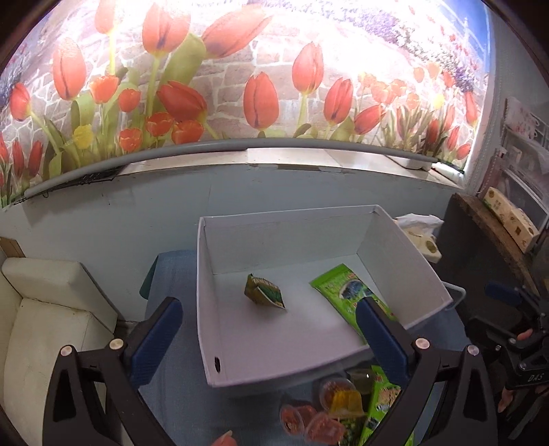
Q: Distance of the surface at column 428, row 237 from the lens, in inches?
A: Approximately 13.1in.
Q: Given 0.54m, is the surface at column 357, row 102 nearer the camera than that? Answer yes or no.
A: yes
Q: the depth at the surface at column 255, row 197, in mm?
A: Maybe 434mm.
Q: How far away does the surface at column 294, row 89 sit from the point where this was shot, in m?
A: That's 0.288m.
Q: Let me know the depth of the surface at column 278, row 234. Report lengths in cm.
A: The depth is 31.3cm.
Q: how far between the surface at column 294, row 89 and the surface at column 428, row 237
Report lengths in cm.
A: approx 37.2cm
